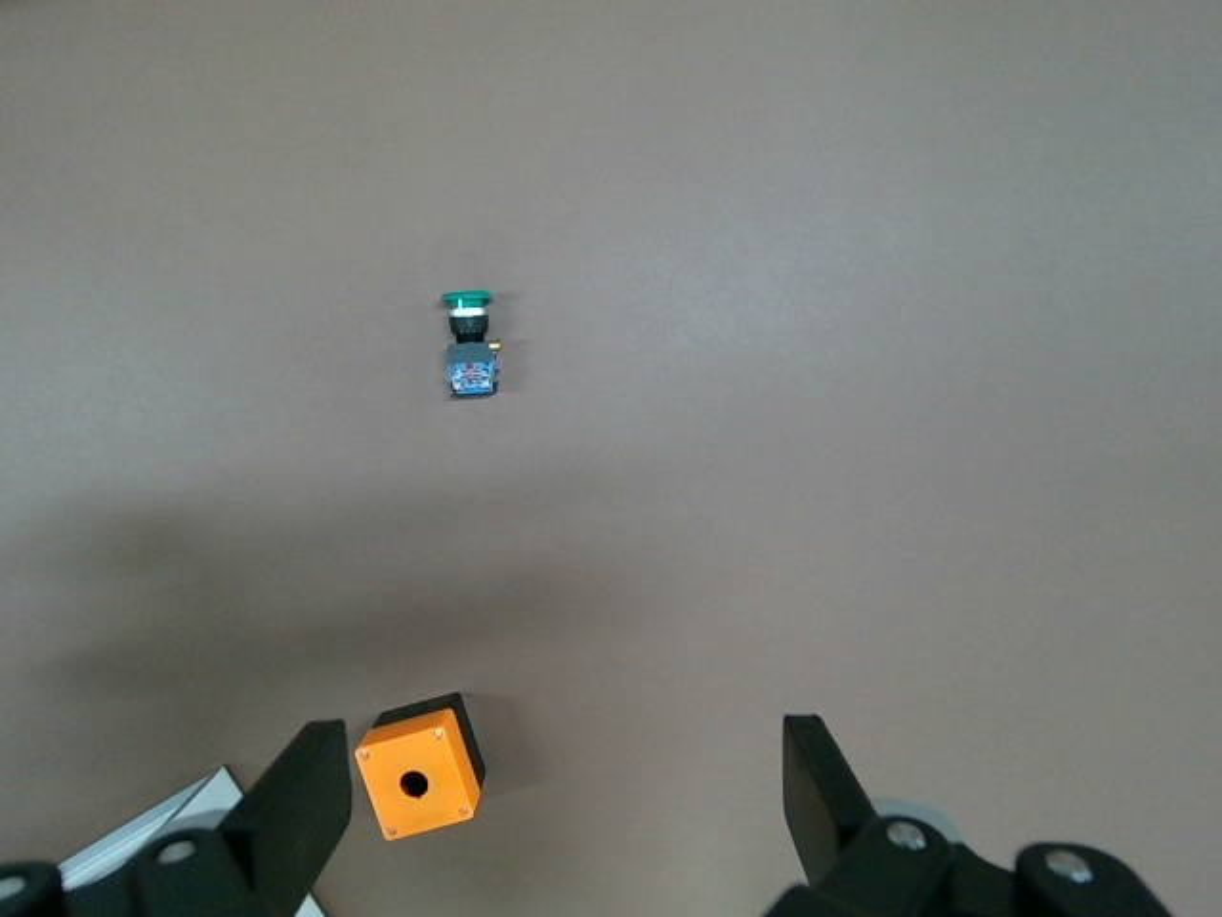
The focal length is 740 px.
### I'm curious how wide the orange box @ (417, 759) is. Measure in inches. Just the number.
3.5

